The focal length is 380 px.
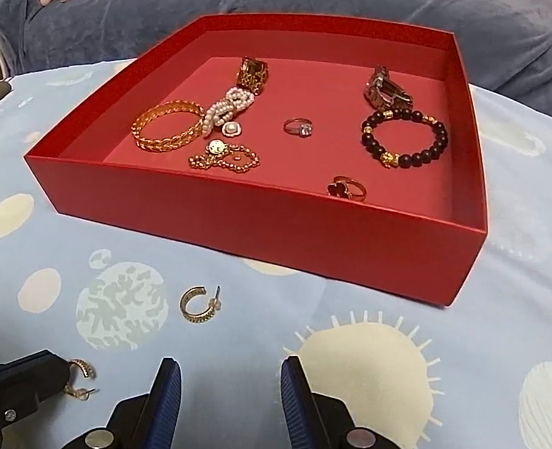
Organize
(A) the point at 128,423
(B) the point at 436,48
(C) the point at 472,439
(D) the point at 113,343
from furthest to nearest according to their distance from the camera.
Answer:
(B) the point at 436,48 > (D) the point at 113,343 > (C) the point at 472,439 > (A) the point at 128,423

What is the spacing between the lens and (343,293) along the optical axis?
0.168m

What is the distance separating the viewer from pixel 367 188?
0.698 ft

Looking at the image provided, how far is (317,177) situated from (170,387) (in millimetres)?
155

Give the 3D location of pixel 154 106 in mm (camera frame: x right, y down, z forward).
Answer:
(-99, -101, 298)

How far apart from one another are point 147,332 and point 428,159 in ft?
0.620

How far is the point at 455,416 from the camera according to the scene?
0.410ft

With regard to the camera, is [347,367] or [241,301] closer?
[347,367]

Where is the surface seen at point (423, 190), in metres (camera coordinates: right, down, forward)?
(0.086, -0.021, 0.209)

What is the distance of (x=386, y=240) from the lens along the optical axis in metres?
0.142

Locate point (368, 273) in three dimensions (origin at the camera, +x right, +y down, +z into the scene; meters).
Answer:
(0.041, 0.021, 0.161)

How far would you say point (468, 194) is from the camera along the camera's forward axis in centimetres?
16.1

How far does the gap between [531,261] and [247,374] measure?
15.9 centimetres

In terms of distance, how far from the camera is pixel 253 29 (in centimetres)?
33.1

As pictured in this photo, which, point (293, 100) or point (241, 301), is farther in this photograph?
point (293, 100)

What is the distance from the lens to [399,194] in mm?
207

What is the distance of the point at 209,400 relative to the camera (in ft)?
0.451

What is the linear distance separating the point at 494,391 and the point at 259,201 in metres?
0.128

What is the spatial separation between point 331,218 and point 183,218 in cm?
7.3

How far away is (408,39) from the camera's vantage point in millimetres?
288

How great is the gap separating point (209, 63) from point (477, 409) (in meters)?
0.360

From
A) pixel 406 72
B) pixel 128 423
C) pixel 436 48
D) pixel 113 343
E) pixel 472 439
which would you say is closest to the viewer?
pixel 128 423

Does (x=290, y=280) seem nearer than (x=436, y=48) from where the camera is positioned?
Yes
